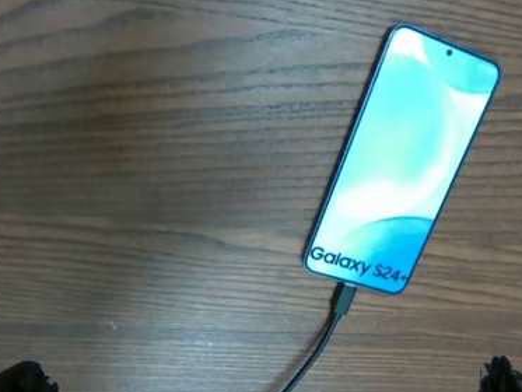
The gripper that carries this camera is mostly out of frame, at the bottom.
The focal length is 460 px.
How far ahead of your fingertips is the phone located at [433, 84], counting only the way the gripper faces? Tell me briefly.

The phone located at [433, 84]: 0.214 meters.

how far to strafe and how far to raise or lower to aim at the phone located at [433, 84]
Answer in a sentence.

I'd say 0.098 meters to the right and 0.030 meters up.

